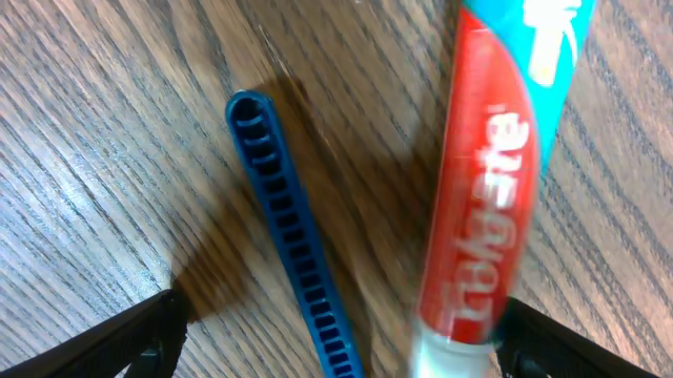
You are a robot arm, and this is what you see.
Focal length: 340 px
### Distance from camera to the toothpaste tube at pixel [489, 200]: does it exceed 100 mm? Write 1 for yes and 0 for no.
0

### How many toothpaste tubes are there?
One.

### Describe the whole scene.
A brown wood-grain surface holds a slim blue plastic piece with a row of small recesses along it, probably a toothbrush handle. To its right is a slightly blurry red, white and light blue Colgate tube with a pale cap at its lower end. Two black gripper fingers reach in from the bottom, one near the cap and one to the left of the blue piece.

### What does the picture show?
A red Colgate toothpaste tube and a long, thin blue plastic object lie on a wood-grain surface, with black gripper fingers at the bottom edge.

